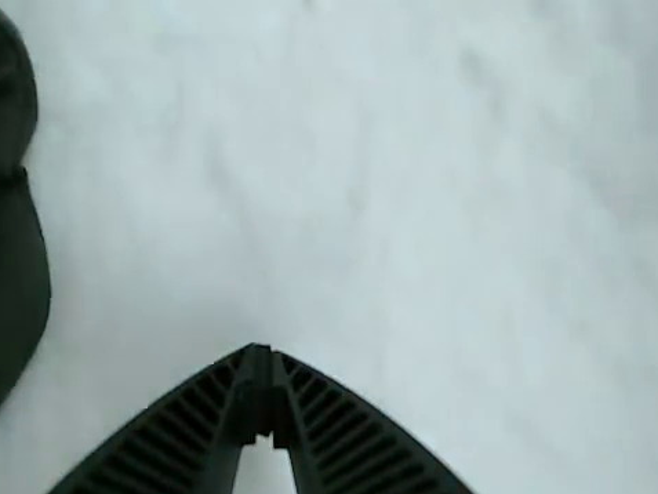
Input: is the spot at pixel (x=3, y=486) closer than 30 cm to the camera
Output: Yes.
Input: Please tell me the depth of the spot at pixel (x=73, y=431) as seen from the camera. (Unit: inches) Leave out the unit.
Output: 5
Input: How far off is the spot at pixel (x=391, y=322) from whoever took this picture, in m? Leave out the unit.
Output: 0.13
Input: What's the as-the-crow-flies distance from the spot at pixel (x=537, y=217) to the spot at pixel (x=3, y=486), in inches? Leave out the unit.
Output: 5
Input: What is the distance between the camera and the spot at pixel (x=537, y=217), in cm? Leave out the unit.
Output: 13
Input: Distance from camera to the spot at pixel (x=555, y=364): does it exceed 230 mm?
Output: No.
